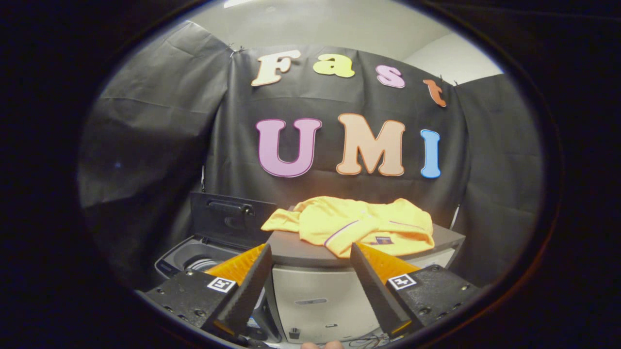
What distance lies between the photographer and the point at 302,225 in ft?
0.763

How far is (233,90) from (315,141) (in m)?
0.545

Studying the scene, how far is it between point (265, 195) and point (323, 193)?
10.48 inches

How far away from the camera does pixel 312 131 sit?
65.1cm

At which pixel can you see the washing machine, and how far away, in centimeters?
(194, 257), 39.8 centimeters

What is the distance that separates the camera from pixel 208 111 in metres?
0.555

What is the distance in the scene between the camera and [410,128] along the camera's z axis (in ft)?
2.077

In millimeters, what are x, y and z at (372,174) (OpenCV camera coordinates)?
(251, -33, 649)

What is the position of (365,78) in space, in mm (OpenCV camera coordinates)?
(266, -607, 627)

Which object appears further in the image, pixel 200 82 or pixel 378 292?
pixel 200 82

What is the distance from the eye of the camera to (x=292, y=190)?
69.1 centimetres

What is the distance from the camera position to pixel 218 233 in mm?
476

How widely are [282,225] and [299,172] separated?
44.1 cm

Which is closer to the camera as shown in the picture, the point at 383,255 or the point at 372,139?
the point at 383,255

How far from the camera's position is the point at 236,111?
0.647m

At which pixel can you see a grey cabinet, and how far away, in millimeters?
[315,291], 167 millimeters

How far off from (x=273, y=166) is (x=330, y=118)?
35.1cm

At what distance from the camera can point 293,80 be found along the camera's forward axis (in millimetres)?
627

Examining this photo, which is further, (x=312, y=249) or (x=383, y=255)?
(x=312, y=249)

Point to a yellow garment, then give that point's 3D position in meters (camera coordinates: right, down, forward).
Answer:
[359,224], at (0.069, 0.076, 0.225)
